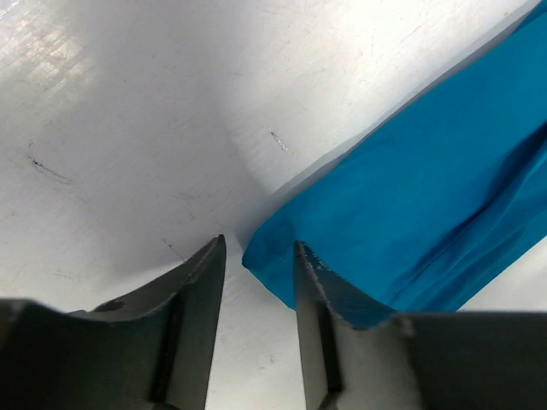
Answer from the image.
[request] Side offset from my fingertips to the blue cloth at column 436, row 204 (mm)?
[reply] Right 97 millimeters
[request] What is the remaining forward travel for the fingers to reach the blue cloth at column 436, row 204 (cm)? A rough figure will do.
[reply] Around 4 centimeters
